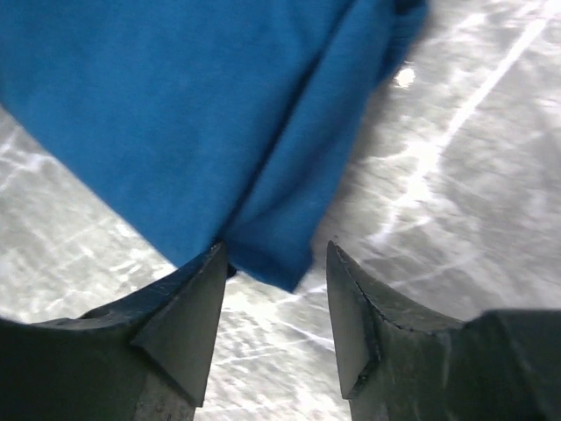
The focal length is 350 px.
Q: Side offset from my fingertips to the cloth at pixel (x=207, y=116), in metres?
A: left 0.026
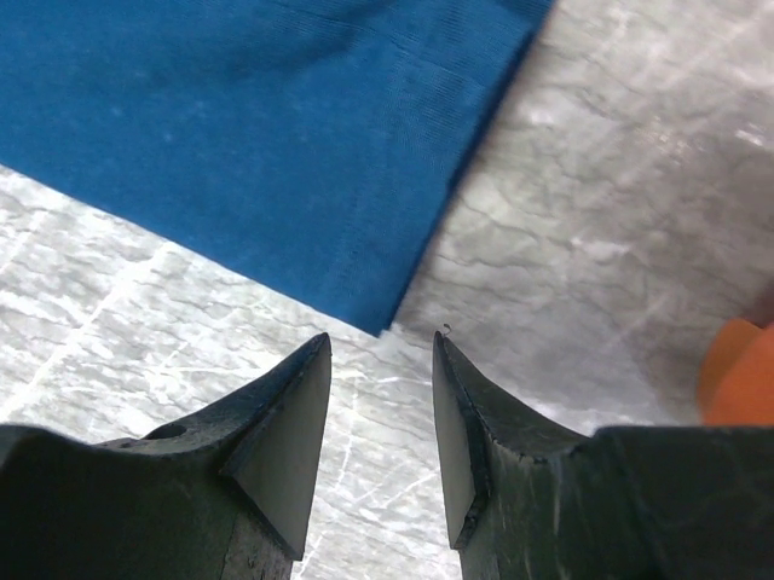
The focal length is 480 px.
Q: Side offset from my fingertips to the cloth at pixel (x=292, y=138), in metres?
A: left 0.028
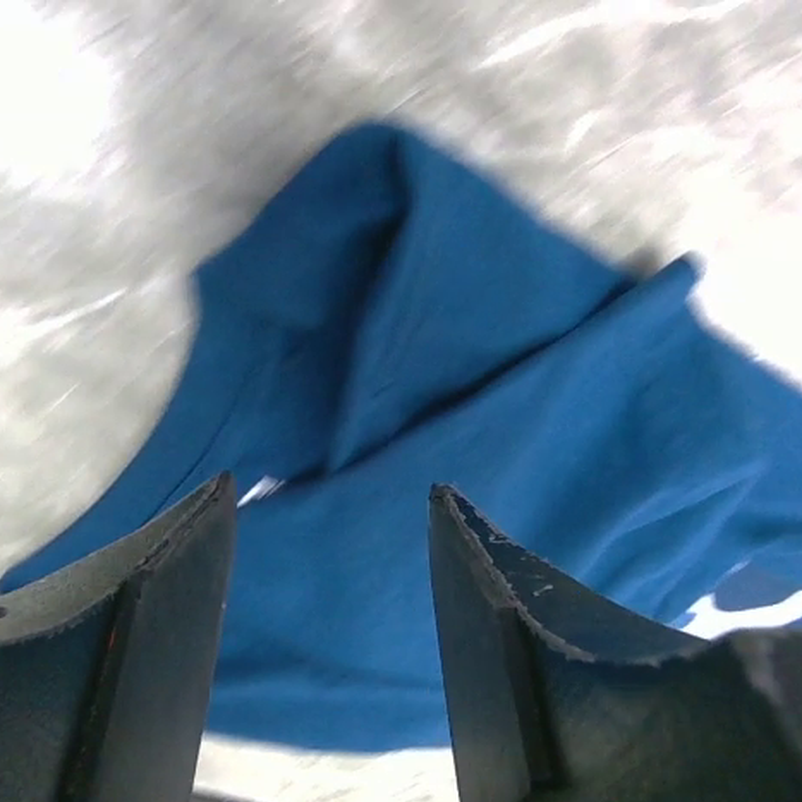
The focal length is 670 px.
Q: Side offset from my fingertips to the cloth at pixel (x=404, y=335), in metres?
A: right 0.018
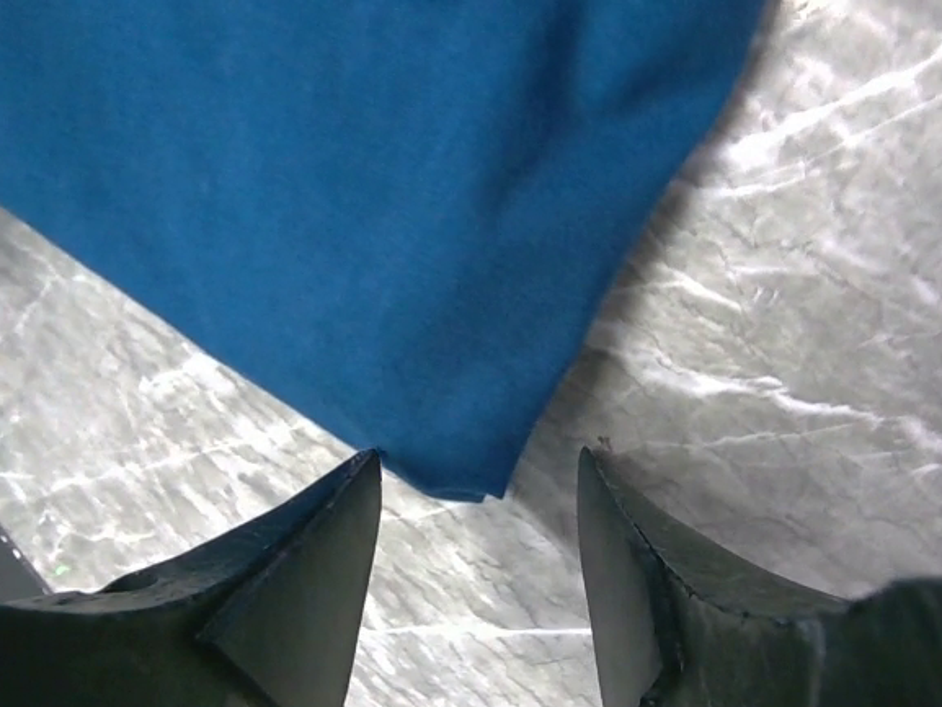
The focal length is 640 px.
Q: Side offset from my fingertips to the cloth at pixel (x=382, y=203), in metres?
A: left 0.019
